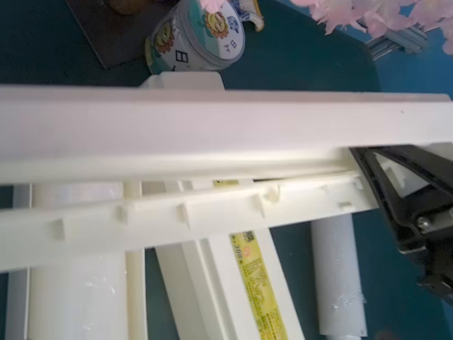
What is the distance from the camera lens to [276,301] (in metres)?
0.324

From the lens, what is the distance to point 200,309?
30.6 cm

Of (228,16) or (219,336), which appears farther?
(228,16)

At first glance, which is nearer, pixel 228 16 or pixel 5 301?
pixel 5 301

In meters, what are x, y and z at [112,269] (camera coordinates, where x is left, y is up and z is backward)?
(0.081, -0.064, -0.258)

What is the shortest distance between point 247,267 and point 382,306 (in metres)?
0.355

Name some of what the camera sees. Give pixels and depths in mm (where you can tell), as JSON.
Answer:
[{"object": "plastic wrap roll", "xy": [77, 320], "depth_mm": 237}, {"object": "cream dispenser", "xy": [82, 133]}, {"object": "short green-and-white can", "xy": [196, 36], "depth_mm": 333}, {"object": "yellow label strip", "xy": [257, 290], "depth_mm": 310}]

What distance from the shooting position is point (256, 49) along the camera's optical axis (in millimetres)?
528

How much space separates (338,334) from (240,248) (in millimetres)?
213

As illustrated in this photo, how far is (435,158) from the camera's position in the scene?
205mm

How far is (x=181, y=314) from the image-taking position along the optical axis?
340 mm

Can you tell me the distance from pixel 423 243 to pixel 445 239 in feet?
0.041

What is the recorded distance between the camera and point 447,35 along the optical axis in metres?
0.329

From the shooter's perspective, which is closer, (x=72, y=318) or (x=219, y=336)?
(x=72, y=318)

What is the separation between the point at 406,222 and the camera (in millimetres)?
235

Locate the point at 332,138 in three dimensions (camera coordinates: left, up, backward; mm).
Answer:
(-45, 13, -157)

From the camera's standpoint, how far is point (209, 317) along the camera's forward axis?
0.298m

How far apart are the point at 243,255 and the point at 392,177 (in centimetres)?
13.0
